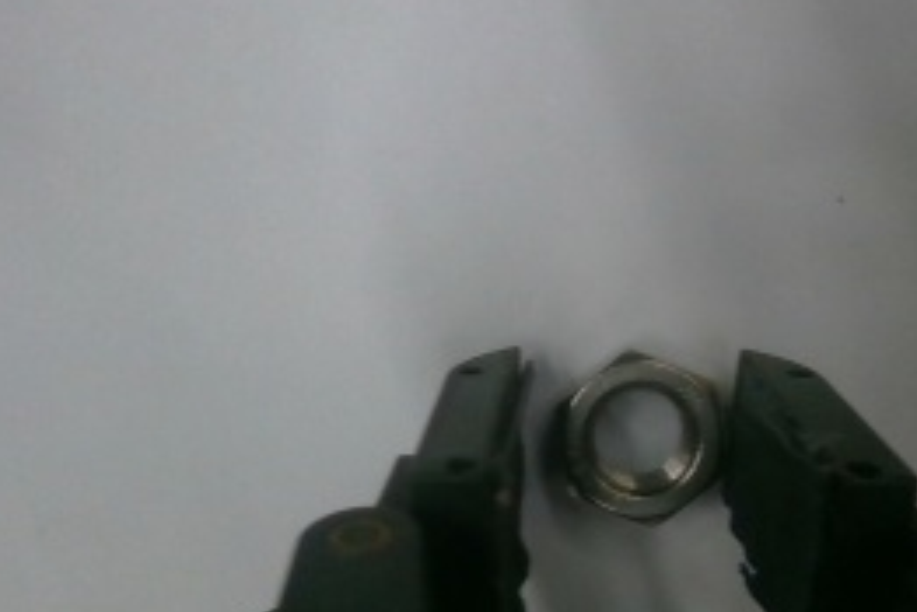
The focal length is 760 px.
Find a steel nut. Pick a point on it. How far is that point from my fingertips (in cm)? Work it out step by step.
Where the fingertips would meet: at (611, 432), depth ≈ 11.2 cm
Steel nut: at (649, 494), depth ≈ 8.9 cm
Forward = object depth − fingertip depth = 8.9 − 11.2 = -2.3 cm
Right of the fingertips ≈ 0.3 cm
Down from the fingertips ≈ 0.6 cm
Distance = √(forward² + right² + down²) = √((-2.3)² + 0.3² + 0.6²) = 2.4 cm
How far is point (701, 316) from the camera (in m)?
0.109
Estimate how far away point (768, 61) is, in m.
0.106
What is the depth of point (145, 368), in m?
0.113
